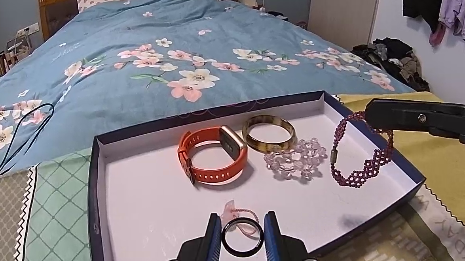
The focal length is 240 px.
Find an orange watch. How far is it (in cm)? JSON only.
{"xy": [230, 141], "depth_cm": 24.2}
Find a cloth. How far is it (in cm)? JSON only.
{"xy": [417, 2], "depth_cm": 101.1}
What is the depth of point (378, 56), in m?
1.390
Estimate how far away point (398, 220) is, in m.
0.198
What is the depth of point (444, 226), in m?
0.188
